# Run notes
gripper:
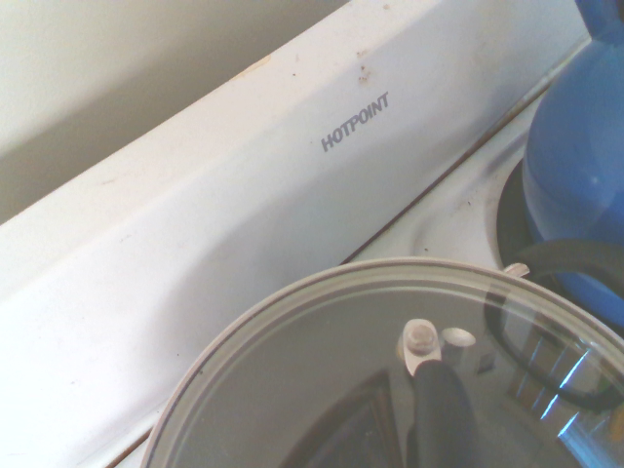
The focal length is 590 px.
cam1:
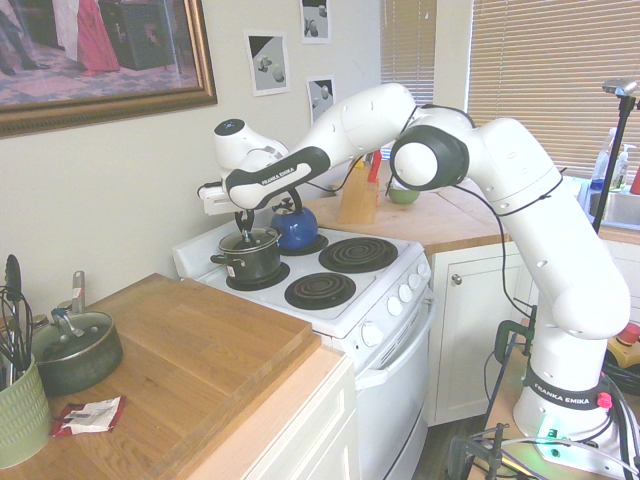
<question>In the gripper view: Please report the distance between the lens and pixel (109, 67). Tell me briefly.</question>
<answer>Looking through the camera, pixel (109, 67) is about 38.2 cm away.</answer>
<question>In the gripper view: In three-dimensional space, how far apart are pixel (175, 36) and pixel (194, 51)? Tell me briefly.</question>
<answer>Measured in 3D, the distance from pixel (175, 36) to pixel (194, 51) is 1.5 cm.</answer>
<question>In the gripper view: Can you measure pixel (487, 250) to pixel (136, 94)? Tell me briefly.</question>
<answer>Measured in 3D, the distance from pixel (487, 250) to pixel (136, 94) is 24.4 cm.</answer>
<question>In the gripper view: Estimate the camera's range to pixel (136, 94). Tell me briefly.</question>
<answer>Seen from the camera, pixel (136, 94) lies at a depth of 39.2 cm.</answer>
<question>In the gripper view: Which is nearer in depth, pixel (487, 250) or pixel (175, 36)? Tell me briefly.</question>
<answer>Comparing pixel (487, 250) and pixel (175, 36), the smaller distance from the camera belongs to pixel (487, 250).</answer>
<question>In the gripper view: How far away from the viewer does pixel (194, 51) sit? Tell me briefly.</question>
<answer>The range from the camera to pixel (194, 51) is 40.0 cm.</answer>
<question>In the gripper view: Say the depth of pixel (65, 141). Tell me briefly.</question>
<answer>Relative to the camera, pixel (65, 141) sits at a depth of 37.7 cm.</answer>
